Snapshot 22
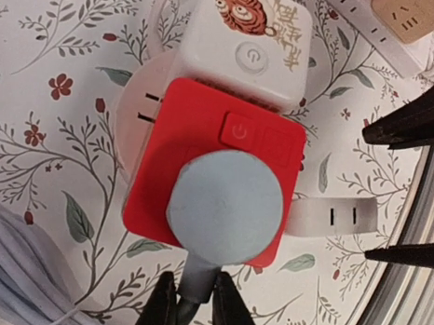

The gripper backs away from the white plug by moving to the left.
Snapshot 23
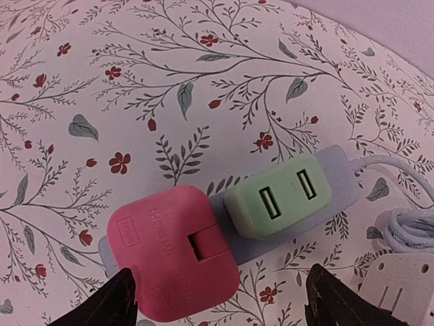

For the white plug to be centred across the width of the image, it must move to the left.
